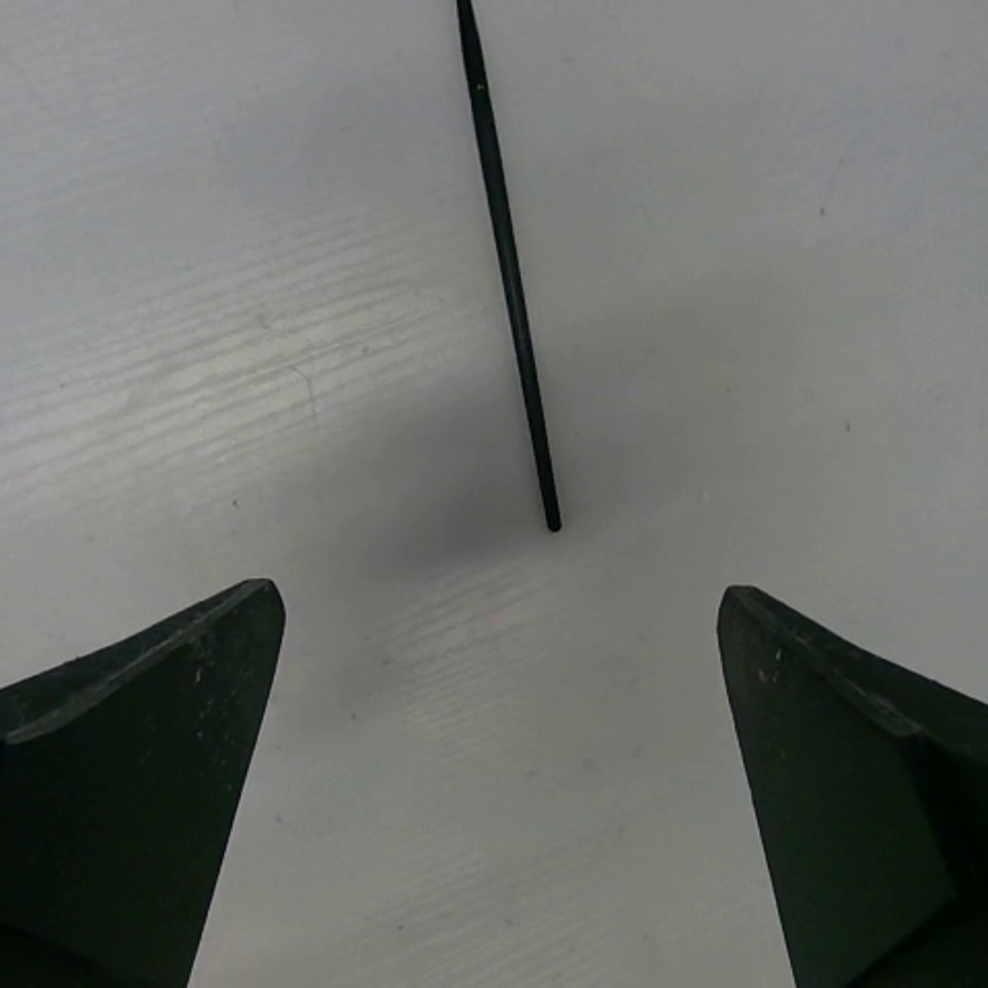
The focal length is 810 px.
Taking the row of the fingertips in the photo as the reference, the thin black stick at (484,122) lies above it.
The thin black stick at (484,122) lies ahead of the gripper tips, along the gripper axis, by 14.8 cm.
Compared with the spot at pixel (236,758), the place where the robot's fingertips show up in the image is higher.
